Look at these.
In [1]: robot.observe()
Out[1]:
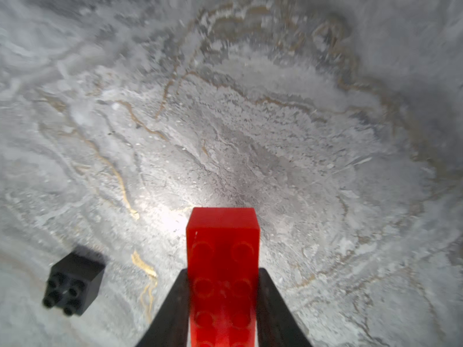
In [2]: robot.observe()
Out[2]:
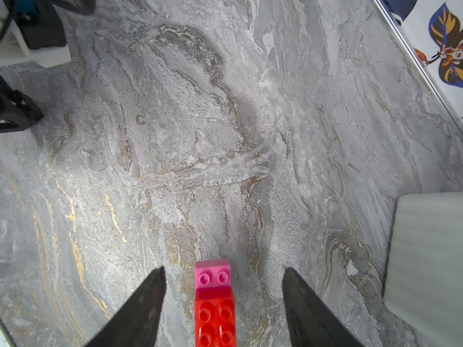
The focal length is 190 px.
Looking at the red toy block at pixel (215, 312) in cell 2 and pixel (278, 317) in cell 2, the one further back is pixel (278, 317) in cell 2.
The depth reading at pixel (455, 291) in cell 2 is 22.8 cm.
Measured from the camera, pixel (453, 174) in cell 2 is 36.4 cm away.
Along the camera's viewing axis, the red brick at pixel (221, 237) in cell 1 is 8.1 cm out.
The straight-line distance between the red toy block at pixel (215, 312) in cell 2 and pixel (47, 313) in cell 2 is 21.9 cm.
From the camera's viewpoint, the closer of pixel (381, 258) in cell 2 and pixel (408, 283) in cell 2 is pixel (408, 283) in cell 2.
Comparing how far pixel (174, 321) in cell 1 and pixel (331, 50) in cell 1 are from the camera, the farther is pixel (331, 50) in cell 1.
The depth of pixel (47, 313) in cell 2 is 22.3 cm.
